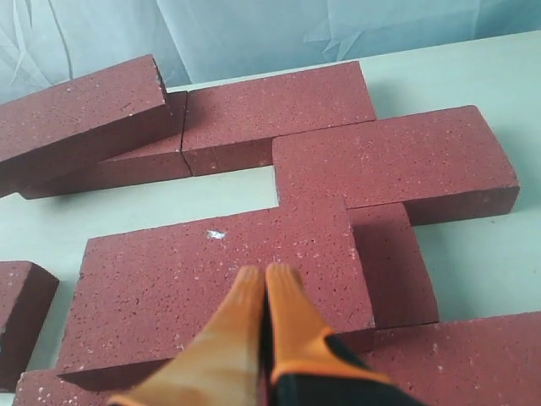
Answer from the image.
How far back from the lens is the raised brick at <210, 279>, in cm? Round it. roughly 34 cm
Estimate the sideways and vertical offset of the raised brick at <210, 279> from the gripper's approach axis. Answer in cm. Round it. 4 cm left / 12 cm down
